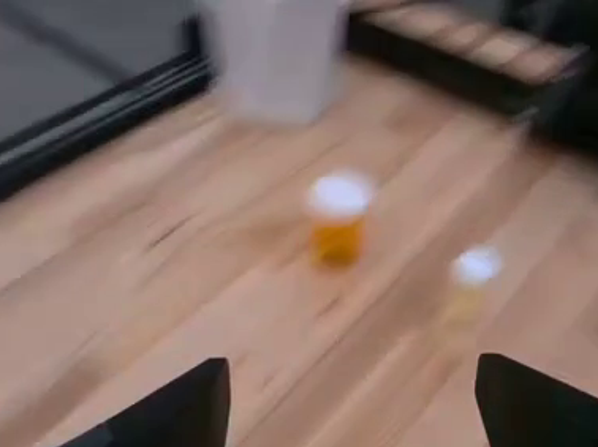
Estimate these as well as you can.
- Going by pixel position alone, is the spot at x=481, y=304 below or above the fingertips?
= above
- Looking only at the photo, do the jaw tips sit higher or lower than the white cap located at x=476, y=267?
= lower
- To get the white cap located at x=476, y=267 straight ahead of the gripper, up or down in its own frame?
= down
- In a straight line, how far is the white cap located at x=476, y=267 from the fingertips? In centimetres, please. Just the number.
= 25.8
